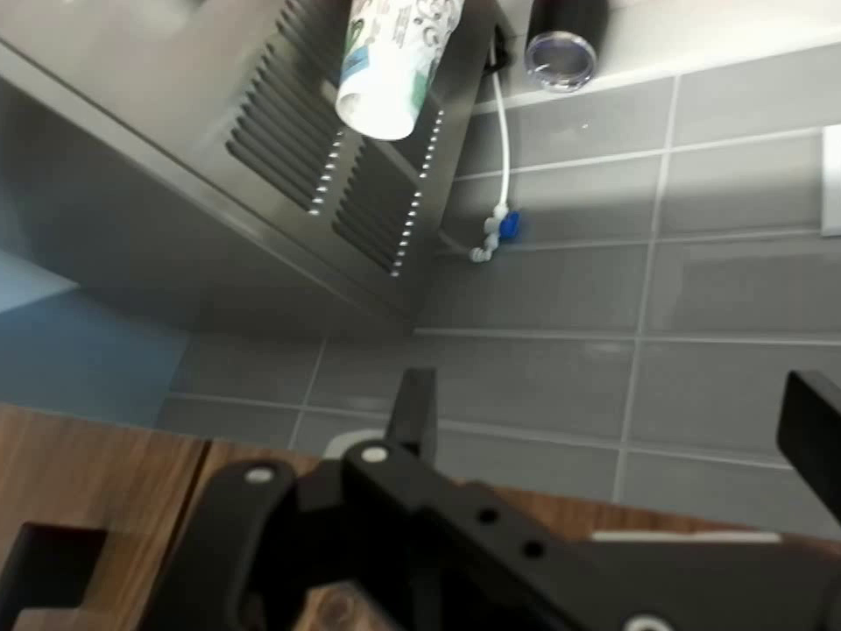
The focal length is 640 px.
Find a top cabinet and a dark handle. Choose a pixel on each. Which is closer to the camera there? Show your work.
Top cabinet: at (113, 477), depth ≈ 32.4 cm
Dark handle: at (52, 556), depth ≈ 29.0 cm
Compare the depths: 29.0 < 32.4
Closer: dark handle
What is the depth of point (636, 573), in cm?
8.7
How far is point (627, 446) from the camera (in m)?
0.596
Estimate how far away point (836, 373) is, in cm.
52.5
